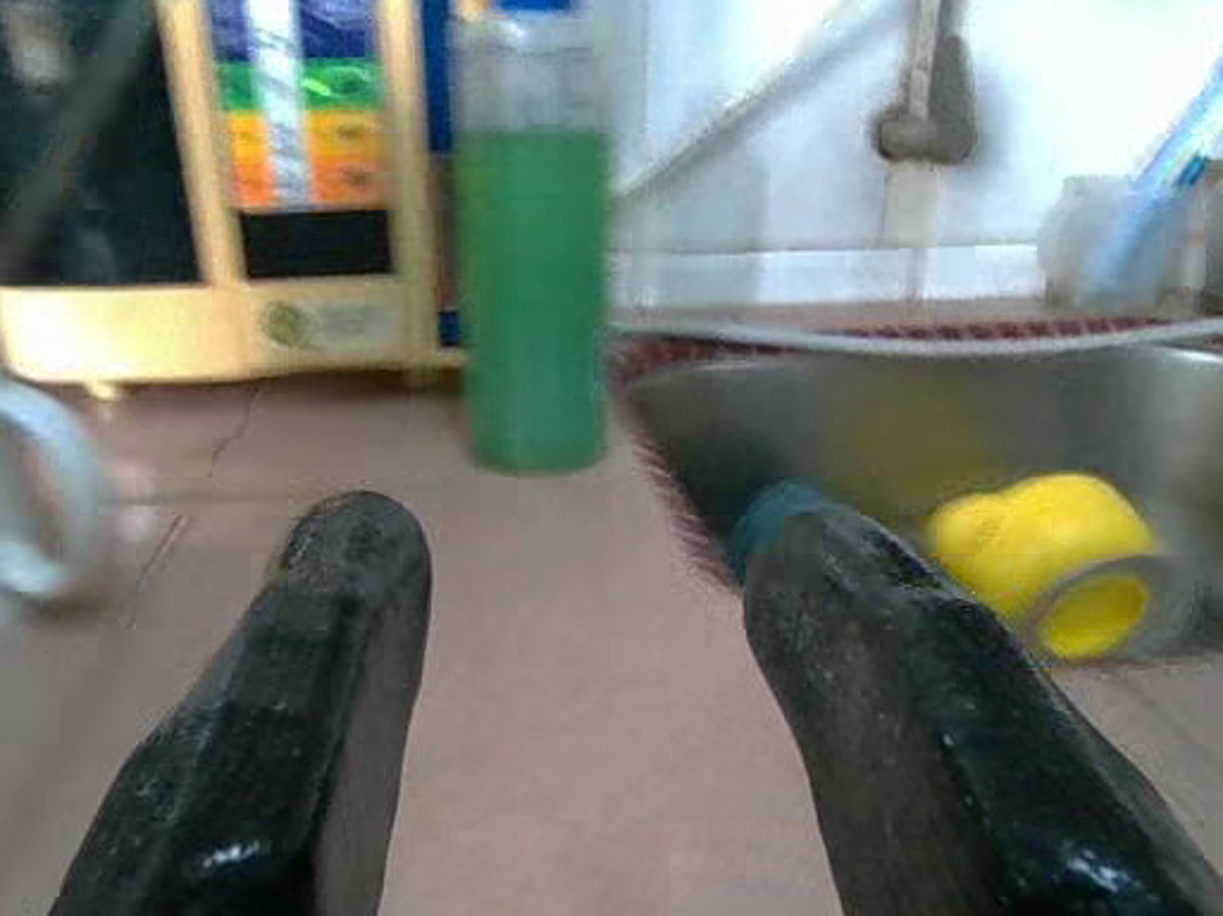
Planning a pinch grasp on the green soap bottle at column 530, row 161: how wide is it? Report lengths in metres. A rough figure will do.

0.05m

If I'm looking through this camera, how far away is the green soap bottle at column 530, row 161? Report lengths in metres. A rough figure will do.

0.33m

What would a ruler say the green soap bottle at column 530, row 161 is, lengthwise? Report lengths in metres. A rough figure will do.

0.16m

